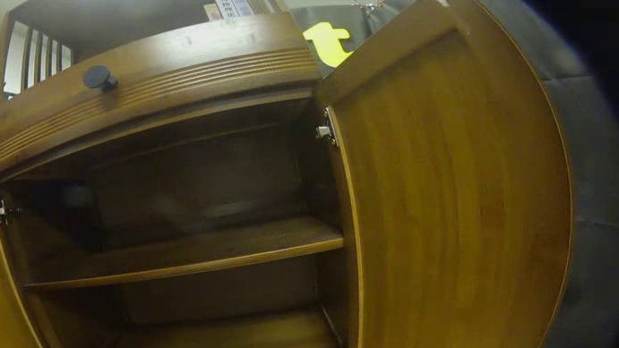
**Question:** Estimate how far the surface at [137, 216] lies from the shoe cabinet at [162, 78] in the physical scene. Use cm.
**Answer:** 46.4 cm

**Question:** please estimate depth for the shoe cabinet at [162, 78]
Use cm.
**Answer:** 33.2 cm

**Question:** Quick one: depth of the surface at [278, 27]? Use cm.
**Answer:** 37.8 cm

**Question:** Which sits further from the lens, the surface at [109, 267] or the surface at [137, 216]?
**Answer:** the surface at [137, 216]

